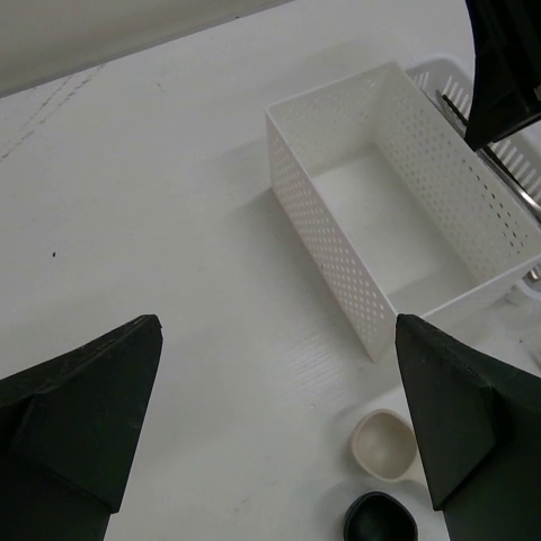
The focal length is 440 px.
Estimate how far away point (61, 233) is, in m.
0.40
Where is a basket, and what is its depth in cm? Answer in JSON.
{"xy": [409, 228], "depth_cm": 40.2}
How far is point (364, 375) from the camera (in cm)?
35.0
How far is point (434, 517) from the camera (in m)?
0.31
